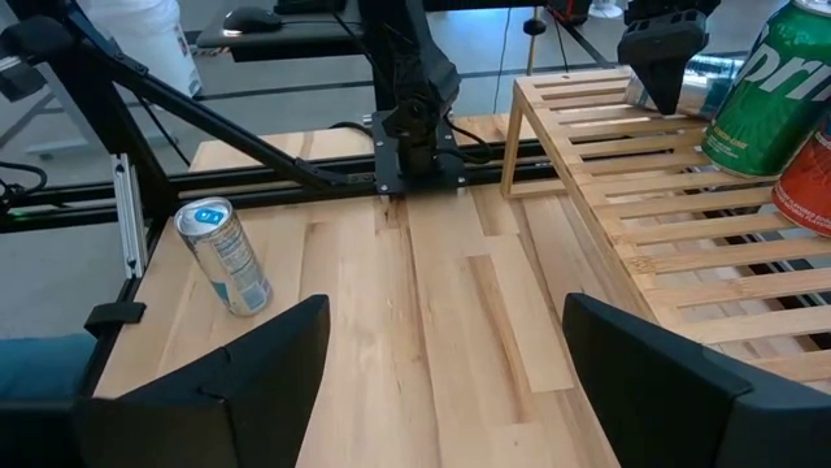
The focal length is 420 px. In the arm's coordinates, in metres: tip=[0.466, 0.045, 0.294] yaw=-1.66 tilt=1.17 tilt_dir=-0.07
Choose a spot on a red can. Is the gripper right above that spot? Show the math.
Red can: pixel (803, 186)
Spot straight below the gripper: below the picture
Gap right in the picture ~ 0.254 m
Gap up in the picture ~ 0.165 m
Picture right, in the arm's axes = (cos(yaw), sin(yaw)) = (cos(-1.66), sin(-1.66)) = (-0.089, -0.996)
Picture up, in the arm's axes = (-sin(yaw), cos(yaw)) = (0.996, -0.089)
Move = gap right * picture right + gap up * picture up = 0.254 * (-0.089, -0.996) + 0.165 * (0.996, -0.089) = (0.142, -0.268) m
Target = tip + move = (0.466, 0.045) + (0.142, -0.268) = (0.608, -0.223) m
Length of the move = sqrt(0.142**2 + (-0.268)**2) = 0.303 m
Lined up (within 0.02 m)? 0.303 >= 0.02, so no
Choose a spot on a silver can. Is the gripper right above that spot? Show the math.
Silver can: pixel (209, 226)
Spot straight below the gripper: below the picture
Gap right in the picture ~ -0.200 m
Gap up in the picture ~ 0.212 m
Picture right, in the arm's axes = (cos(yaw), sin(yaw)) = (cos(-1.66), sin(-1.66)) = (-0.089, -0.996)
Picture up, in the arm's axes = (-sin(yaw), cos(yaw)) = (0.996, -0.089)
Move = gap right * picture right + gap up * picture up = -0.200 * (-0.089, -0.996) + 0.212 * (0.996, -0.089) = (0.229, 0.180) m
Target = tip + move = (0.466, 0.045) + (0.229, 0.180) = (0.695, 0.225) m
Length of the move = sqrt(0.229**2 + 0.180**2) = 0.291 m
Lined up (within 0.02 m)? 0.291 >= 0.02, so no
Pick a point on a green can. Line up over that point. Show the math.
Green can: pixel (769, 116)
Spot straight below the gripper: below the picture
Gap right in the picture ~ 0.243 m
Gap up in the picture ~ 0.211 m
Picture right, in the arm's axes = (cos(yaw), sin(yaw)) = (cos(-1.66), sin(-1.66)) = (-0.089, -0.996)
Picture up, in the arm's axes = (-sin(yaw), cos(yaw)) = (0.996, -0.089)
Move = gap right * picture right + gap up * picture up = 0.243 * (-0.089, -0.996) + 0.211 * (0.996, -0.089) = (0.189, -0.261) m
Target = tip + move = (0.466, 0.045) + (0.189, -0.261) = (0.655, -0.216) m
Length of the move = sqrt(0.189**2 + (-0.261)**2) = 0.322 m
Lined up to begin with (within 0.02 m)? 0.322 >= 0.02, so no
